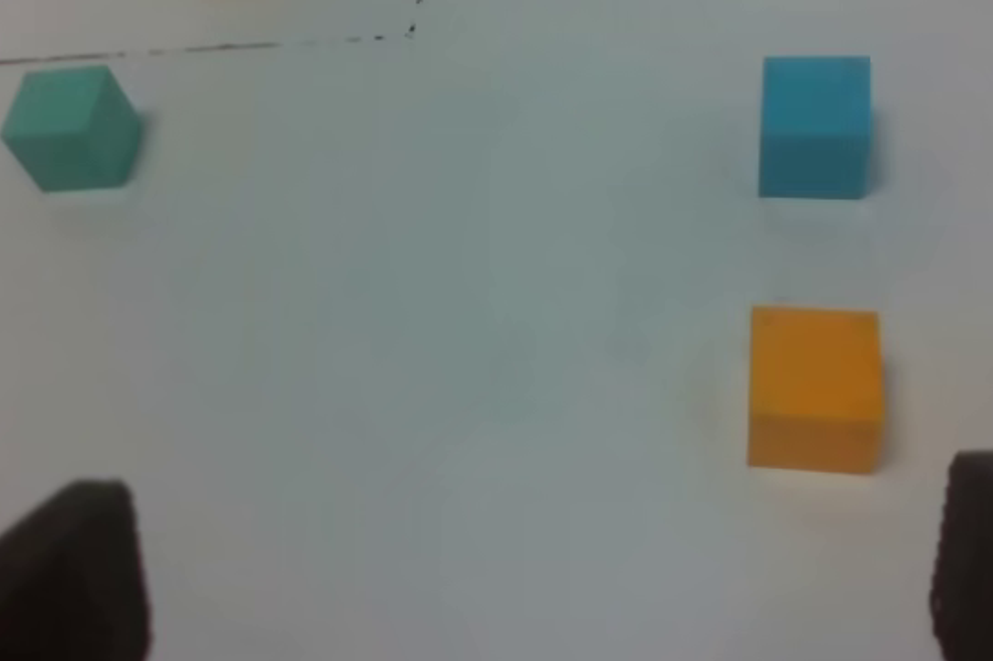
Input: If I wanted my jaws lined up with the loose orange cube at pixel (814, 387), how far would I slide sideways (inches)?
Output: The side offset from the fingertips to the loose orange cube at pixel (814, 387) works out to 4.1in right.
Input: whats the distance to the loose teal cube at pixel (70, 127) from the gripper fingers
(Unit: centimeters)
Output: Right now, the loose teal cube at pixel (70, 127) is 40.6cm from the gripper tips.
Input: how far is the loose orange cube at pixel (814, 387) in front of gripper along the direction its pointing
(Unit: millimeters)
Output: In the pointing direction, the distance still to close between the jaws and the loose orange cube at pixel (814, 387) is 206mm.
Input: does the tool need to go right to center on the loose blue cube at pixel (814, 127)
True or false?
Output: True.
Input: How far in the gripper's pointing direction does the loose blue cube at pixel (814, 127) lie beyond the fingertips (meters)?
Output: Measured along the approach axis, the fingertips are short of the loose blue cube at pixel (814, 127) by 0.296m.
